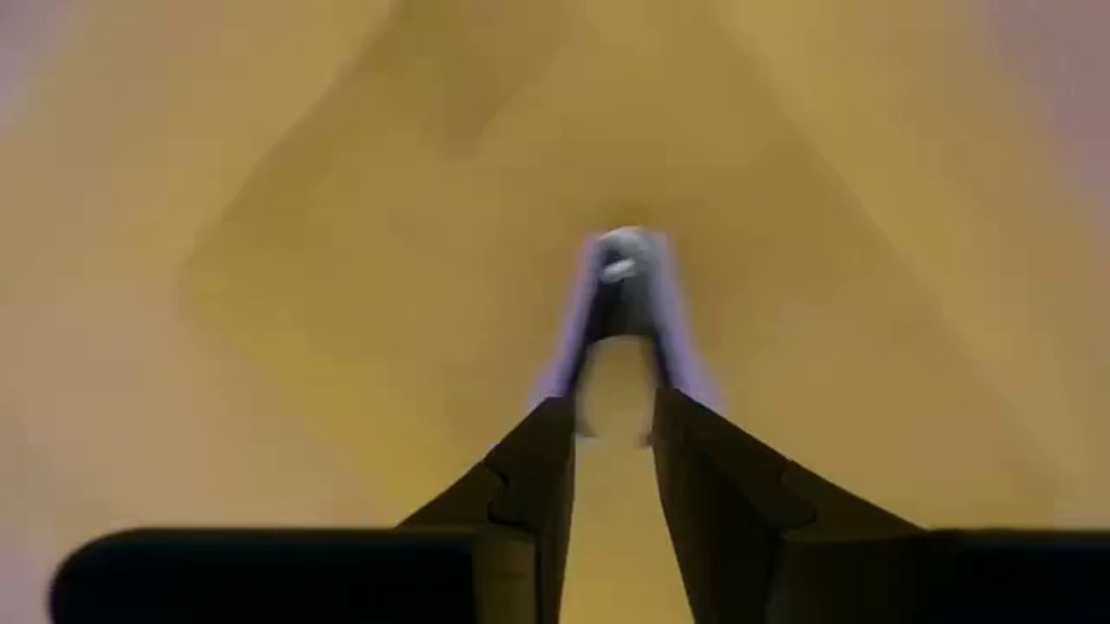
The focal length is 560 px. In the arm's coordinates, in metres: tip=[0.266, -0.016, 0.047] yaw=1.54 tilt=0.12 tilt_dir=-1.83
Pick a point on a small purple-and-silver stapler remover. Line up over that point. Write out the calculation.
Small purple-and-silver stapler remover: at (620, 299)
Where the gripper would land: (615, 326)
Gap right in the image ≈ 0.001 m
Gap up in the image ≈ 0.008 m
Image right, in the arm's axes = (cos(yaw), sin(yaw)) = (cos(1.54), sin(1.54)) = (0.031, 1.000)
Image up, in the arm's axes = (-sin(yaw), cos(yaw)) = (-1.000, 0.031)
Move = gap right × image right + gap up × image up = 0.001 × (0.031, 1.000) + 0.008 × (-1.000, 0.031) = (-0.008, 0.001) m
New position = tip + move = (0.266, -0.016) + (-0.008, 0.001) = (0.258, -0.015) m
Distance to move = √((-0.008)² + 0.001²) = 0.008 m
Already lined up (within 0.02 m)? 0.008 < 0.02, so yes
